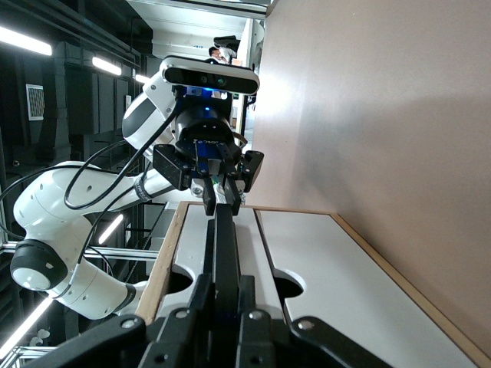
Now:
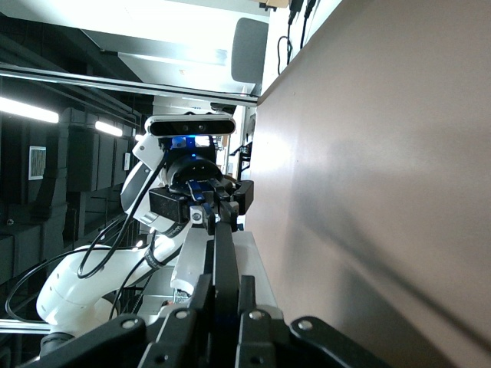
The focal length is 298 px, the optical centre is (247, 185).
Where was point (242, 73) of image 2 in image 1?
out of view
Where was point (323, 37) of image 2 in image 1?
out of view
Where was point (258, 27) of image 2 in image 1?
out of view
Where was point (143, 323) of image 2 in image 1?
on the gripper
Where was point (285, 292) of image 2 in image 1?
[295, 191]
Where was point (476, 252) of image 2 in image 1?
out of view
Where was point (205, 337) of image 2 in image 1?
on the gripper
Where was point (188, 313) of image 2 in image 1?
on the gripper
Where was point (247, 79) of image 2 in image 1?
out of view
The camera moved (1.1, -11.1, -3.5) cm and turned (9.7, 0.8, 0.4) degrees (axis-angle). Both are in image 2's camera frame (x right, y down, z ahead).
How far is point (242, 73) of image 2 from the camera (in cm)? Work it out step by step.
In image 1: out of view, so can't triangulate
Estimated depth: about 225.4 cm
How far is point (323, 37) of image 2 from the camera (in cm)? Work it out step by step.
In image 1: out of view, so can't triangulate
Estimated depth: about 53.1 cm
